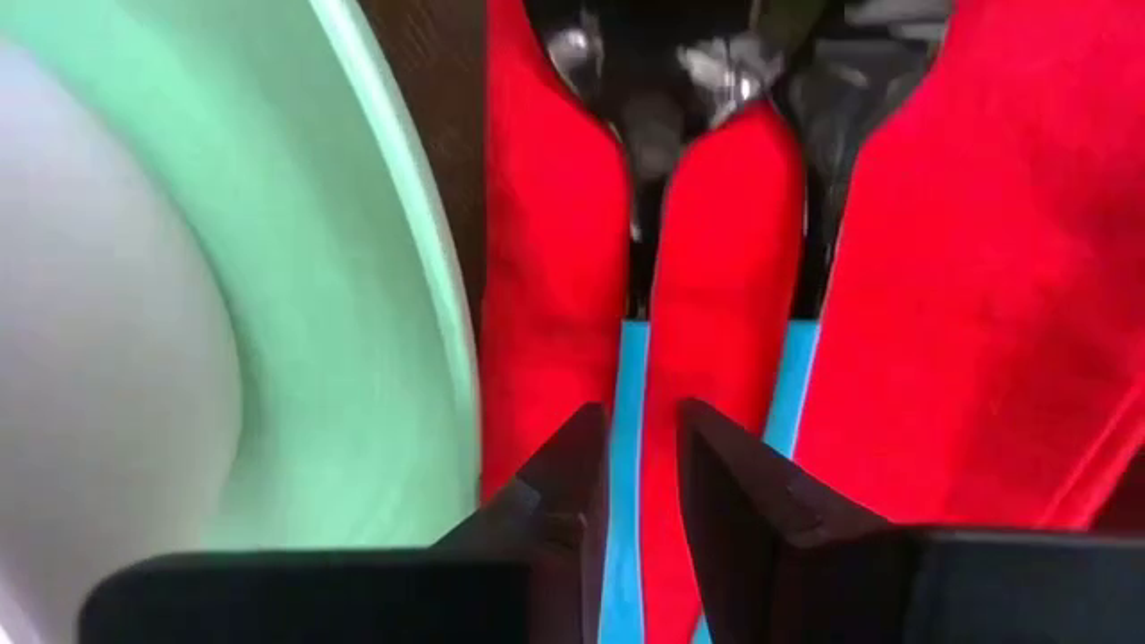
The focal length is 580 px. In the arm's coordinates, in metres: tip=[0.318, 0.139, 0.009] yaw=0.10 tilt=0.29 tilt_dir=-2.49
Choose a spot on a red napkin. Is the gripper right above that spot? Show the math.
Red napkin: at (716, 340)
Where the gripper would land: (640, 410)
Gap right in the image ~ 0.013 m
Gap up in the image ~ 0.015 m
Image right, in the arm's axes = (cos(yaw), sin(yaw)) = (cos(0.10), sin(0.10)) = (0.995, 0.100)
Image up, in the arm's axes = (-sin(yaw), cos(yaw)) = (-0.100, 0.995)
Move = gap right * image right + gap up * image up = 0.013 * (0.995, 0.100) + 0.015 * (-0.100, 0.995) = (0.011, 0.016) m
New position = tip + move = (0.318, 0.139) + (0.011, 0.016) = (0.329, 0.155) m
Length of the move = sqrt(0.011**2 + 0.016**2) = 0.019 m
Lined up (within 0.02 m)? 0.019 < 0.02, so yes
